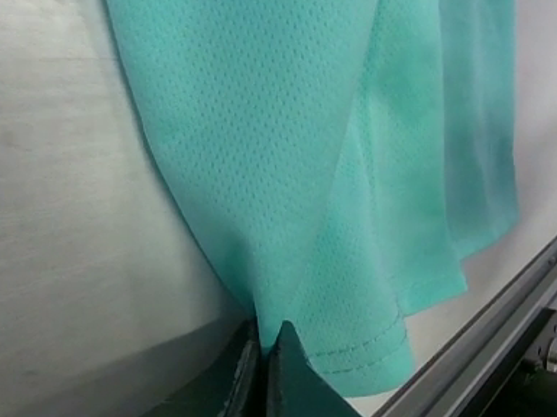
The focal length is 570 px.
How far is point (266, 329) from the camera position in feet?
0.429

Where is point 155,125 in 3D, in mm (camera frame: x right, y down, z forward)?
(-24, -16, 115)

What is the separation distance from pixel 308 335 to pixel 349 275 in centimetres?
2.0

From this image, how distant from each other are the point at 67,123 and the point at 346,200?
75 millimetres

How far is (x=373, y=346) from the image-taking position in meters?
0.159

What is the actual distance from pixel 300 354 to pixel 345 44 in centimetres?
6.8

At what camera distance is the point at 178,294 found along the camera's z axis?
0.129 meters

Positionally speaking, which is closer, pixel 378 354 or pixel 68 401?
pixel 68 401

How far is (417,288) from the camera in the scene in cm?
19.8

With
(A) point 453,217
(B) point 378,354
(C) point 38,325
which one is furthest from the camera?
(A) point 453,217

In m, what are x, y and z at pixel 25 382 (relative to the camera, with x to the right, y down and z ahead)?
(-0.046, 0.032, 0.102)

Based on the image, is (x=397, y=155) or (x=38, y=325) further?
(x=397, y=155)

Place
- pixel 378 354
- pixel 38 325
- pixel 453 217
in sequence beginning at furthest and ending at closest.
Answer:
pixel 453 217 → pixel 378 354 → pixel 38 325

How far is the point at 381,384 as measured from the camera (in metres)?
0.163

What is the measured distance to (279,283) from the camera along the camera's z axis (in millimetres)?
135

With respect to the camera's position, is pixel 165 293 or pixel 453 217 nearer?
pixel 165 293

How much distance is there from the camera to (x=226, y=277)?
0.136 meters

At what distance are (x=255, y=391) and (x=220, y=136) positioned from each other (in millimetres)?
54

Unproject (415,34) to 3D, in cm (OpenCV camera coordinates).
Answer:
(3.9, -4.9, 16.6)

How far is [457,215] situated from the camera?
222mm

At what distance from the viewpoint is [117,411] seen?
0.119m

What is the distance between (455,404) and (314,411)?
0.668ft

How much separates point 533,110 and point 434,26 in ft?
0.603
